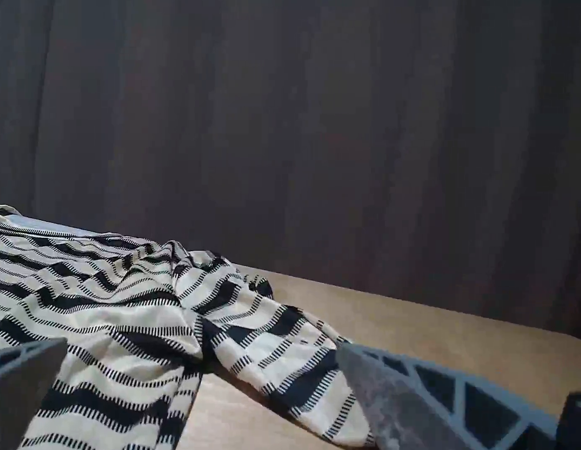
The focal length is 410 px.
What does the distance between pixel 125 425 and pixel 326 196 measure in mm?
900

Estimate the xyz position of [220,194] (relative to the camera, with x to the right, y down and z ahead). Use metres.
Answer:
(-0.173, -0.080, 1.046)

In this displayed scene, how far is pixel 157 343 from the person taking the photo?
213 mm

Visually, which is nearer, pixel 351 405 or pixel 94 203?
pixel 351 405

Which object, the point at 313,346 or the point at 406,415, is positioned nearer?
the point at 406,415

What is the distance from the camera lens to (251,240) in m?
1.064

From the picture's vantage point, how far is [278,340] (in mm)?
250

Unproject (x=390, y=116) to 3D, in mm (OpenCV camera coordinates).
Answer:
(237, -254, 988)

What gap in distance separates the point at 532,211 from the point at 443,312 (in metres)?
0.712

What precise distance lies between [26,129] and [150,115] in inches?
14.67

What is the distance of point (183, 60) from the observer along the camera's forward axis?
38.88 inches

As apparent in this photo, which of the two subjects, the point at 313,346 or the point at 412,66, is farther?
the point at 412,66

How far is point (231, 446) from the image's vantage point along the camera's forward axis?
0.175 meters

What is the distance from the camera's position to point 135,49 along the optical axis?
3.219ft

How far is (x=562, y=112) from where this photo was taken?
955 millimetres

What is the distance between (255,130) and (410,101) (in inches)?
14.46

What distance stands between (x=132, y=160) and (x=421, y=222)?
74.7 cm

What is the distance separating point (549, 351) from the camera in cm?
38.5

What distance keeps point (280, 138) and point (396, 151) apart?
0.902ft

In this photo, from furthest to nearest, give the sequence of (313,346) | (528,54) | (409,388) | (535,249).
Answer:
(535,249) → (528,54) → (313,346) → (409,388)

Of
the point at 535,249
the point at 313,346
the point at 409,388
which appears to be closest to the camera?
the point at 409,388

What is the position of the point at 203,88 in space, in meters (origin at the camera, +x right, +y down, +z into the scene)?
(-0.208, -0.347, 1.000)

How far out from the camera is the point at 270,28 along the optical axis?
3.191 ft
